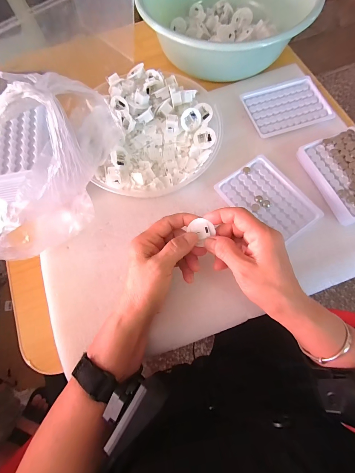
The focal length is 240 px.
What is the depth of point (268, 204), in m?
0.34
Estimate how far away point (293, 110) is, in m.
0.40
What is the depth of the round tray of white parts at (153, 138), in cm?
36.1
